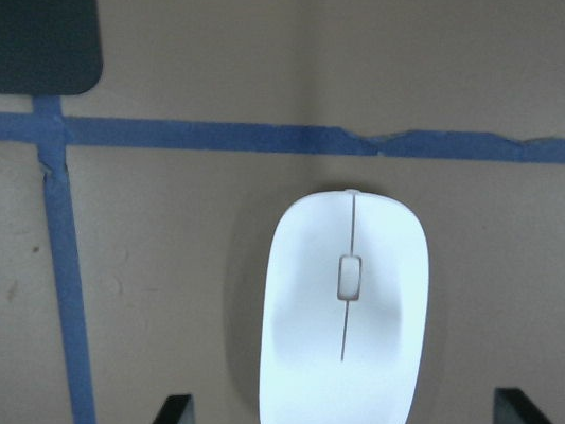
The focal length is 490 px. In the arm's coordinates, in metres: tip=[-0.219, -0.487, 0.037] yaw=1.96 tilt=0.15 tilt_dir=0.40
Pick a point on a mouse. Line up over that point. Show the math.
Mouse: at (348, 267)
Where the gripper would land: (336, 369)
Gap right in the picture ≈ 0.004 m
Gap up in the picture ≈ 0.039 m
Picture right, in the arm's axes = (cos(yaw), sin(yaw)) = (cos(1.96), sin(1.96)) = (-0.379, 0.925)
Picture up, in the arm's axes = (-sin(yaw), cos(yaw)) = (-0.925, -0.379)
Move = gap right * picture right + gap up * picture up = 0.004 * (-0.379, 0.925) + 0.039 * (-0.925, -0.379) = (-0.038, -0.011) m
New position = tip + move = (-0.219, -0.487) + (-0.038, -0.011) = (-0.257, -0.498) m
Distance to move = sqrt((-0.038)^2 + (-0.011)^2) = 0.040 m
Lined up before moving (within 0.02 m)? 0.040 >= 0.02, so no
